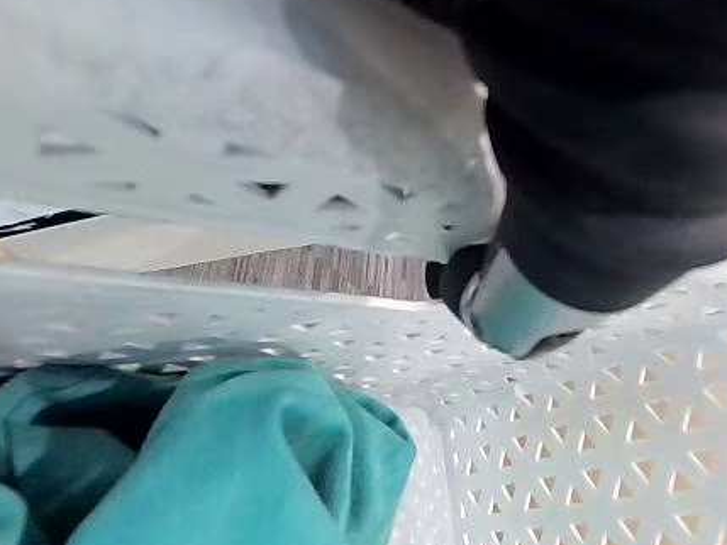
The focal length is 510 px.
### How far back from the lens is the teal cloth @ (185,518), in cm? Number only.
13.1

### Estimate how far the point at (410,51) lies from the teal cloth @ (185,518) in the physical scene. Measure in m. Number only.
0.120

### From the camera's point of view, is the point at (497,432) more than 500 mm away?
Nope

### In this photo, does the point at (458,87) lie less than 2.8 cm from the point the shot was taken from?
Nope

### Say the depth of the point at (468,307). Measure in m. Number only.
0.098

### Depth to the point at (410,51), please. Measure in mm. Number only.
64

